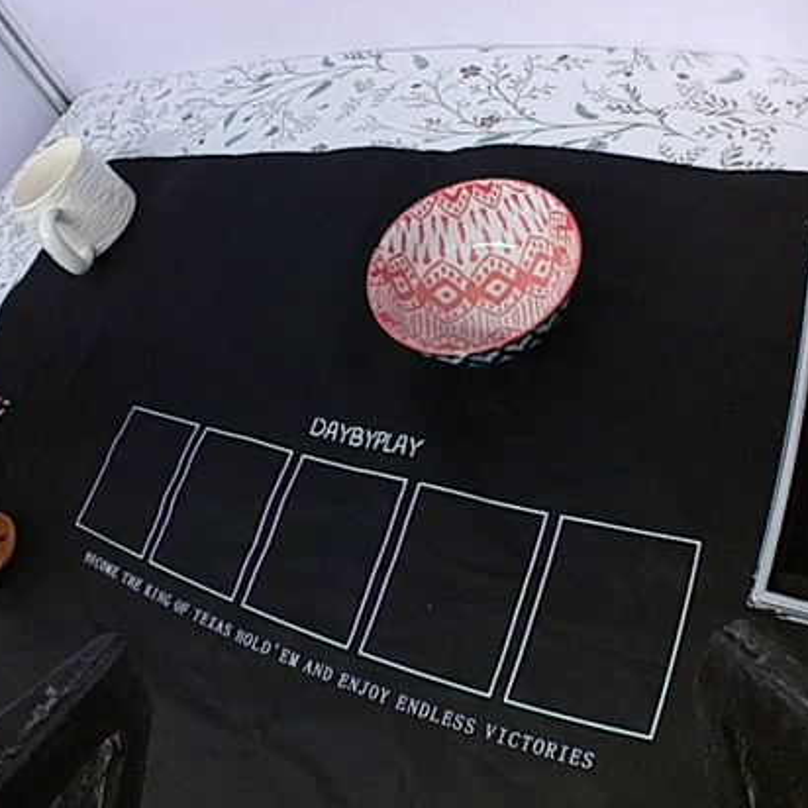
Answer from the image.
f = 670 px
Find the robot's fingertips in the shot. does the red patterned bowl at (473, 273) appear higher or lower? Higher
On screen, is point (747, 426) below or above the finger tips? Above
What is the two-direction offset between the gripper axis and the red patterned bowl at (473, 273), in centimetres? Right by 3.6 centimetres, then down by 5.0 centimetres
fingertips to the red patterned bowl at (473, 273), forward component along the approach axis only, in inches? 12.4 inches
